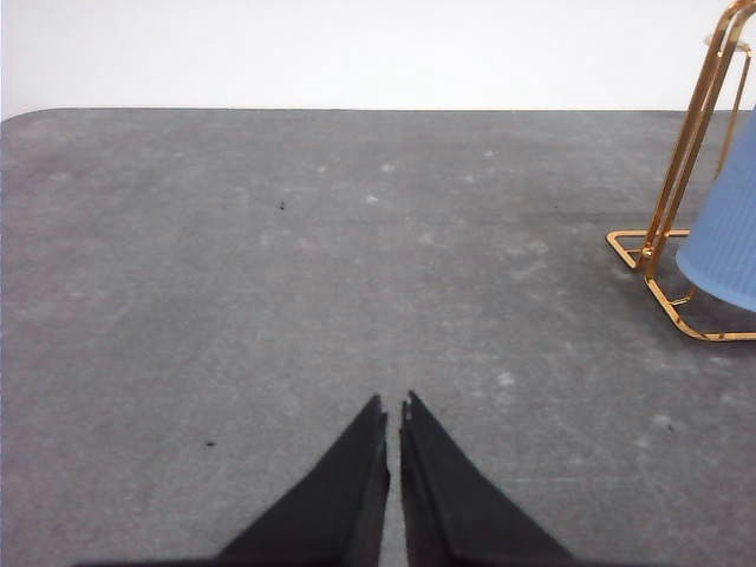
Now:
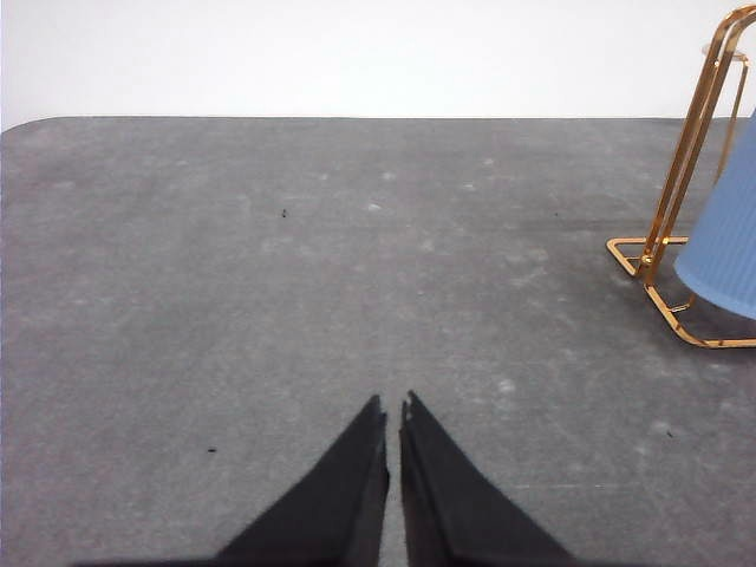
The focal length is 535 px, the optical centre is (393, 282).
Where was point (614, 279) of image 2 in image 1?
[615, 272]
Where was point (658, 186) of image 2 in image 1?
[658, 178]
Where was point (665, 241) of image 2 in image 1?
[666, 234]
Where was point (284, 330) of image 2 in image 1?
[282, 323]
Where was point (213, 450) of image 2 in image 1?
[211, 444]
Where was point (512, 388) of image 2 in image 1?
[512, 381]
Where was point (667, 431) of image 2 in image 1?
[668, 425]
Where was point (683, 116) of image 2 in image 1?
[684, 108]
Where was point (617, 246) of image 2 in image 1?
[617, 238]
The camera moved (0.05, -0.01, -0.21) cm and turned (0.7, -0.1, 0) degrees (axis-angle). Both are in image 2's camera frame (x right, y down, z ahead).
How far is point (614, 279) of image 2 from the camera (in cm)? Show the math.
Match in image 1: (615, 272)
Lens distortion: small
Without the rotation = (615, 272) rotated by (-0.7, 0.1, 0) degrees = (616, 279)
Shift in x = 616 − 614 = 2 px, too small to triangulate
Depth by eye ≈ 38.5 cm
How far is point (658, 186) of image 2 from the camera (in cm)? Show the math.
Match in image 1: (658, 178)
Lens distortion: small
Without the rotation = (658, 178) rotated by (-0.7, 0.1, 0) degrees = (659, 185)
Shift in x = 659 − 658 = 1 px, too small to triangulate
Depth by eye ≈ 52.7 cm
